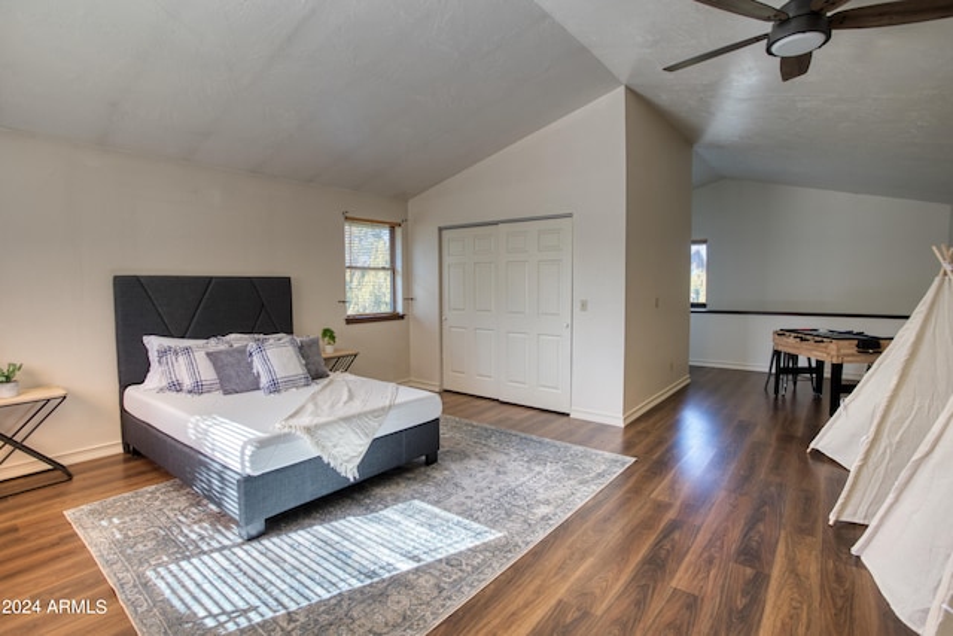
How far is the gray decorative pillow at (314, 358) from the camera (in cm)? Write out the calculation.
Edges: (307, 336), (319, 379)
Actual size ≈ 38.7 cm
Apparent size = sqrt((319 - 307)^2 + (379 - 336)^2) = 45 px
Focal length ≈ 480 px
Depth = focal length * actual size / apparent size = 480 * 38.7 / 45 = 412.8 cm
